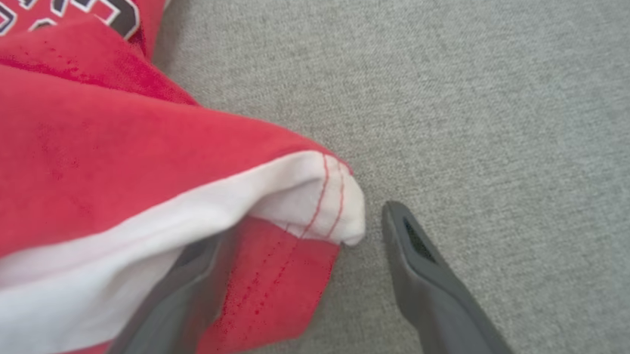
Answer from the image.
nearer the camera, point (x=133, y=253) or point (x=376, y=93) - point (x=133, y=253)
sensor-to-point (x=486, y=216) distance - 0.109 metres
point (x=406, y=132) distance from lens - 0.122 metres
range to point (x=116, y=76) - 0.107 metres
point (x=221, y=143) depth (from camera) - 0.094 metres
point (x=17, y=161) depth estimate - 0.087 metres
